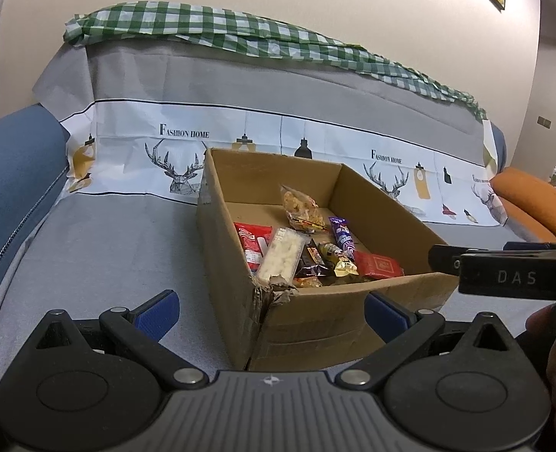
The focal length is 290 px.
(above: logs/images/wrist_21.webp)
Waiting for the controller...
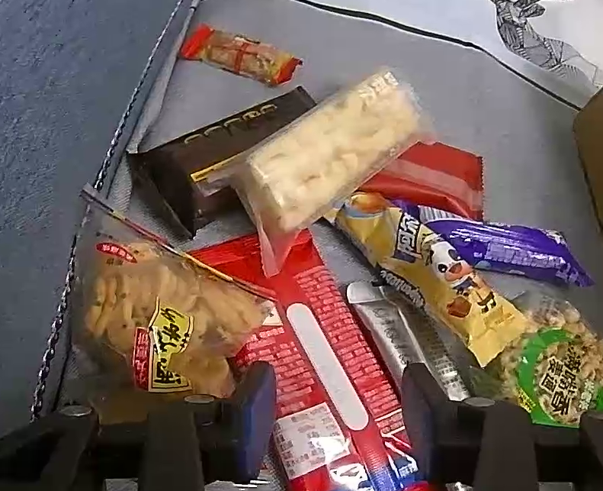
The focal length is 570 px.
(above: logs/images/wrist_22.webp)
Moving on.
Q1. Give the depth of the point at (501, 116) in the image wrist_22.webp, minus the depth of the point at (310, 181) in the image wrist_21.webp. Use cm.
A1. -19.1

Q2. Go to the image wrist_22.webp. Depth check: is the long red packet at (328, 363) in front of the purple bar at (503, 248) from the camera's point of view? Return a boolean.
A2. True

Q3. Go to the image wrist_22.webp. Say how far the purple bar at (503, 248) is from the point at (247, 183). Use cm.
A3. 13.5

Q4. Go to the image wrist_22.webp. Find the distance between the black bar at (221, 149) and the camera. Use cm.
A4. 27.2

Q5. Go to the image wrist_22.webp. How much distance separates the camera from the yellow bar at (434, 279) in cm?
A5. 24.1

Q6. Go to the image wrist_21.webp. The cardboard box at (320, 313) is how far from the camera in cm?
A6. 22.2

